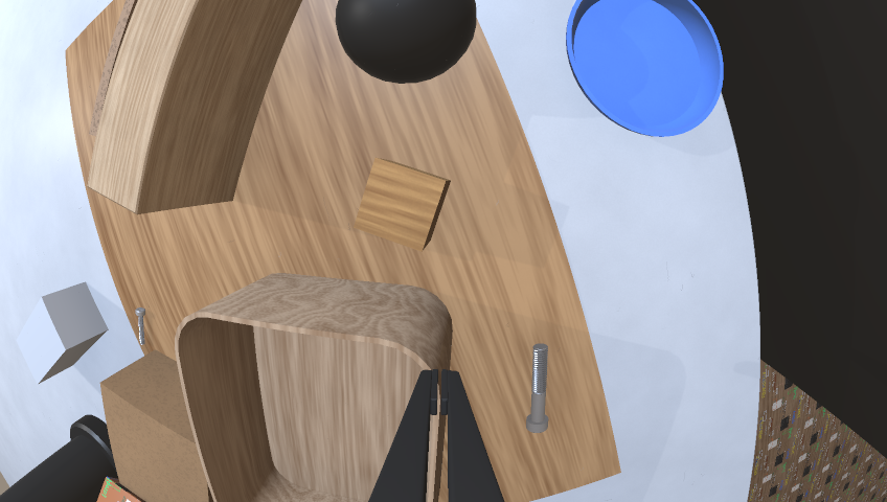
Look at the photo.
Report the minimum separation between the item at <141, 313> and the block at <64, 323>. ~5 centimeters
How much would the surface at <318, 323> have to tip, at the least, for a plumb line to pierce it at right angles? ~90 deg
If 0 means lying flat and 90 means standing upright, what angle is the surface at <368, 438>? ~0 deg
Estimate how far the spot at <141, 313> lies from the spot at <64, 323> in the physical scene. ~7 centimeters
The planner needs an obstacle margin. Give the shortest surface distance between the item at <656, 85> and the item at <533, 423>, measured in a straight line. ~11 centimeters
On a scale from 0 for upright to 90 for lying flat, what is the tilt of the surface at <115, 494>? ~43 deg
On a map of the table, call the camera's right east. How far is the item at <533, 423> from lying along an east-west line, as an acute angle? ~87 deg
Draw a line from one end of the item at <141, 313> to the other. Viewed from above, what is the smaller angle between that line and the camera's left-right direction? ~77 deg
